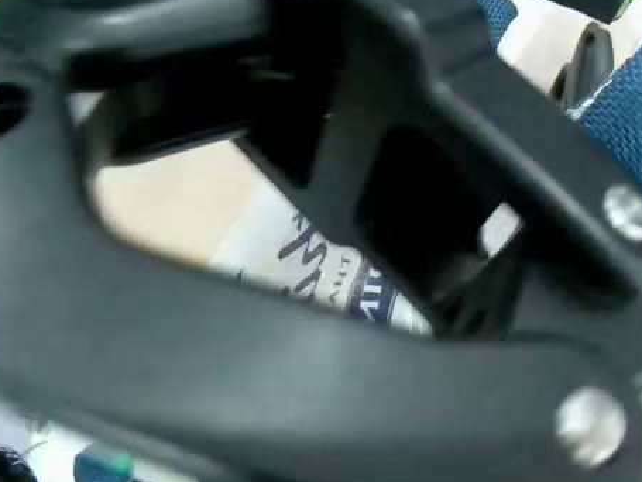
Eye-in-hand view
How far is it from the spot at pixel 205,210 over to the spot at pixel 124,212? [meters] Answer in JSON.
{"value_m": 0.080}
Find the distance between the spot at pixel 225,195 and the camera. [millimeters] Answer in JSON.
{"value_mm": 388}
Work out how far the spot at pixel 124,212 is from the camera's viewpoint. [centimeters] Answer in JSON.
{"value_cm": 41.6}
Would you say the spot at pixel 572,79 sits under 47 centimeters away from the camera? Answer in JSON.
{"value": true}
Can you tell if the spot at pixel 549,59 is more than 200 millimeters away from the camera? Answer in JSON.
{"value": true}
